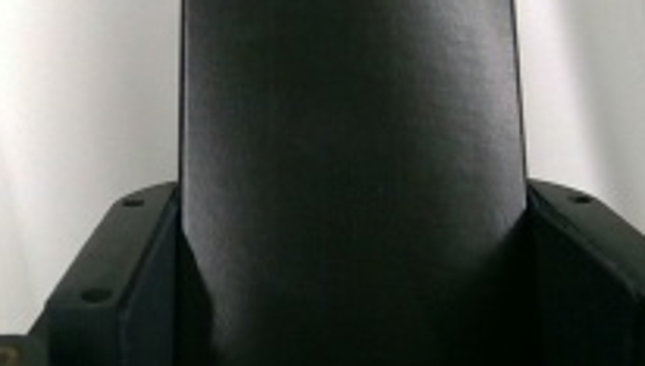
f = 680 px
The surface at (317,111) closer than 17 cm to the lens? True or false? True
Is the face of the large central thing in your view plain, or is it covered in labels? Its face is plain, with no labels visible.
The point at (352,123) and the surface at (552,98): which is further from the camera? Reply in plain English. The surface at (552,98).
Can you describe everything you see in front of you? A large, smooth black panel fills the middle of my view, running from the top edge to the bottom. Dark gripper parts flank it at the lower left and lower right. Behind it is a plain whitish background with soft shading.
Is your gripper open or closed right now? Open, with its sides apart.
